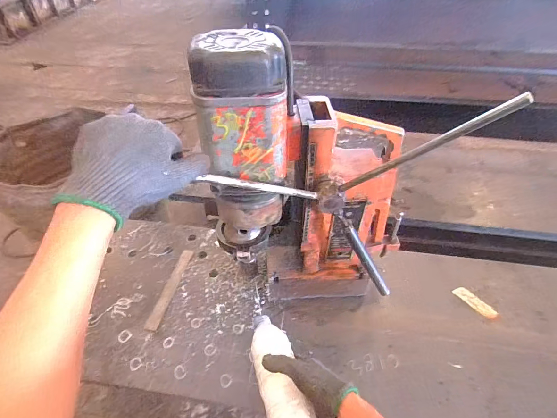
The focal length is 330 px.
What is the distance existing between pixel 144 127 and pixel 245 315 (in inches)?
22.38

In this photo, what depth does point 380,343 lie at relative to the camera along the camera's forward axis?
2.428ft

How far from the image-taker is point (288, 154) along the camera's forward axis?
22.35 inches

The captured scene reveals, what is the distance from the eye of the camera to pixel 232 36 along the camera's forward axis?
0.48 m

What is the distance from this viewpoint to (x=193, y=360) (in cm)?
70.4

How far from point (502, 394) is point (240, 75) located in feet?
2.57

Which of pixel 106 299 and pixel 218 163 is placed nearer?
pixel 218 163

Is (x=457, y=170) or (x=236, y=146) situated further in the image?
(x=457, y=170)

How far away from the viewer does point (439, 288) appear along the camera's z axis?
2.817ft

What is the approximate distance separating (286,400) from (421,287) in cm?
51.4

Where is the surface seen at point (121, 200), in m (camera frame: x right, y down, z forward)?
(-0.140, -0.008, 0.289)

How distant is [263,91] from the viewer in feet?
1.48

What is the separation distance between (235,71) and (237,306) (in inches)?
21.86

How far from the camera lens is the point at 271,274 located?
77.2 centimetres

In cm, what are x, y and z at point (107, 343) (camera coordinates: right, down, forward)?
(-38.2, 30.0, 72.6)

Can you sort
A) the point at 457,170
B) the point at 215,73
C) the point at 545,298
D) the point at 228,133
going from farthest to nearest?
the point at 457,170, the point at 545,298, the point at 228,133, the point at 215,73

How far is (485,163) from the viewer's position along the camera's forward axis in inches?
47.92

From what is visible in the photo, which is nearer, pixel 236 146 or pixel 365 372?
pixel 236 146

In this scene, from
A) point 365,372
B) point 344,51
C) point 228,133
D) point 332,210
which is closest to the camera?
point 228,133

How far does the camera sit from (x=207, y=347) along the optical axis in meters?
0.72

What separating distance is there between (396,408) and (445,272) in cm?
39.5

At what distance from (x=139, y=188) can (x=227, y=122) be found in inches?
8.07

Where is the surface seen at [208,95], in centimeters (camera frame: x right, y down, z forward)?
(-9.7, -15.8, 45.0)
